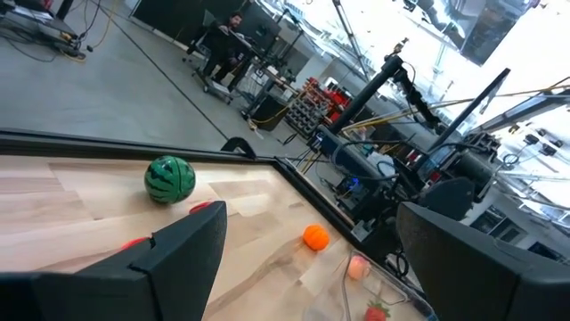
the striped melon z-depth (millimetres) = 342
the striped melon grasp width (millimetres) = 60
